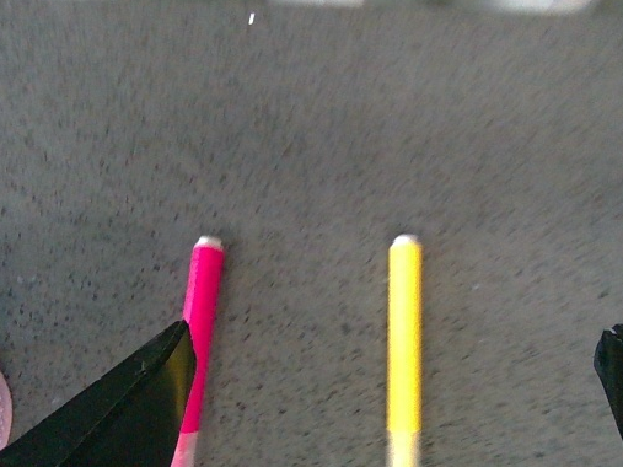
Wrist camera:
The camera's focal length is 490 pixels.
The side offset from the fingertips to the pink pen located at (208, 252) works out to 8.1 cm to the left.
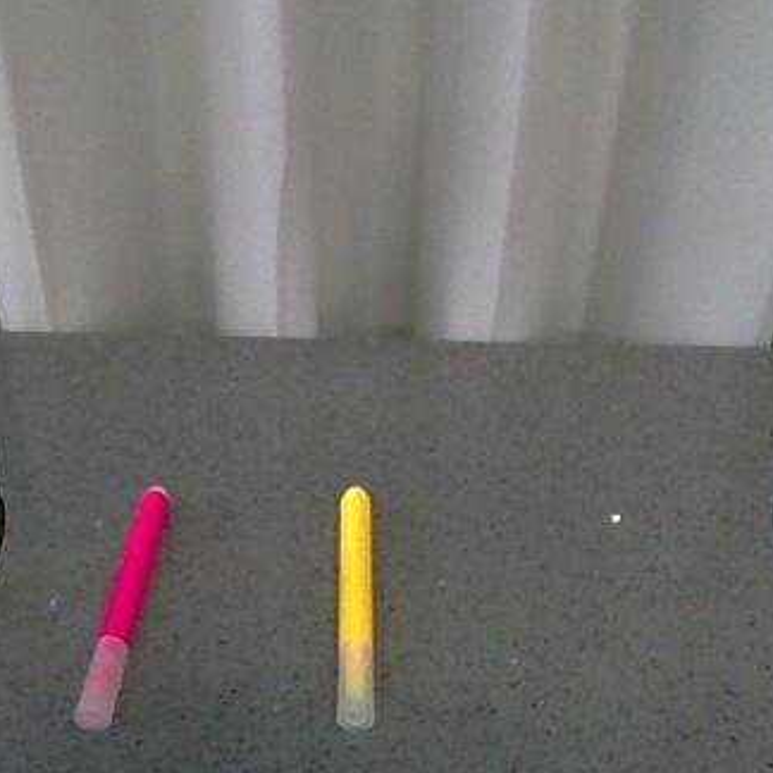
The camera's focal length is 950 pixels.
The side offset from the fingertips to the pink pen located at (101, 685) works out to 9.3 cm to the left.
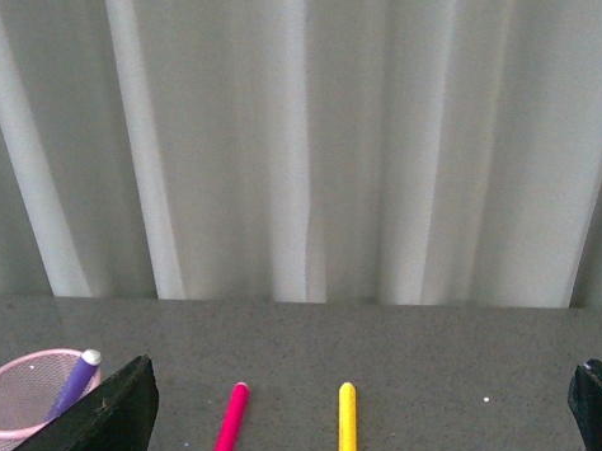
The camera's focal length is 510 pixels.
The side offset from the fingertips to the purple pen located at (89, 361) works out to 17.4 cm to the left.
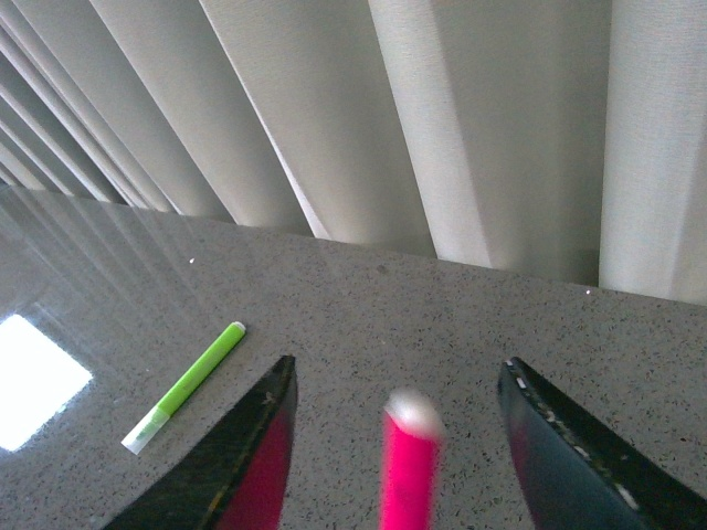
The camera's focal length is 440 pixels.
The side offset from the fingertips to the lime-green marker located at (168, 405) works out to 16.1 cm to the left.
